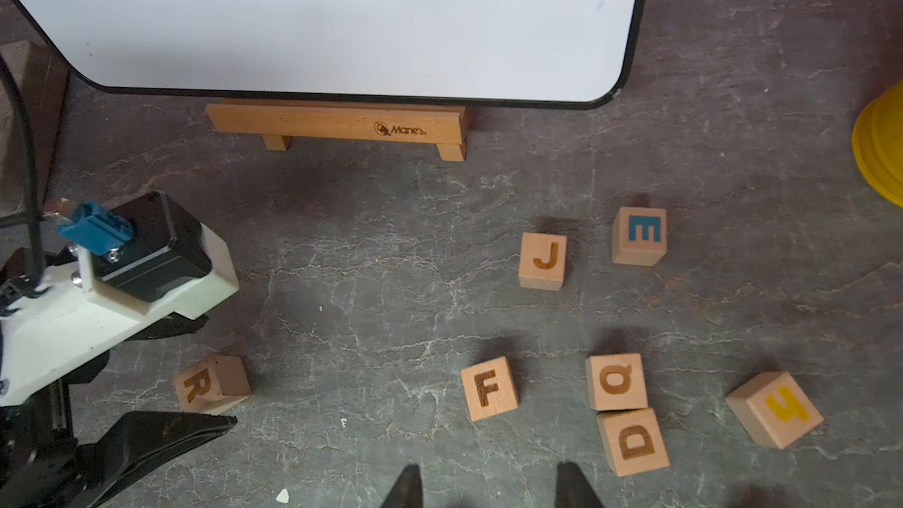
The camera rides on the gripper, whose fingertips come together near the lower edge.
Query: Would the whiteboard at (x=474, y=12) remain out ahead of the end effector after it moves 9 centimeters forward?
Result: yes
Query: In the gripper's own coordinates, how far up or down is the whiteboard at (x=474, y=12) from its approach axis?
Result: up by 10.9 centimeters
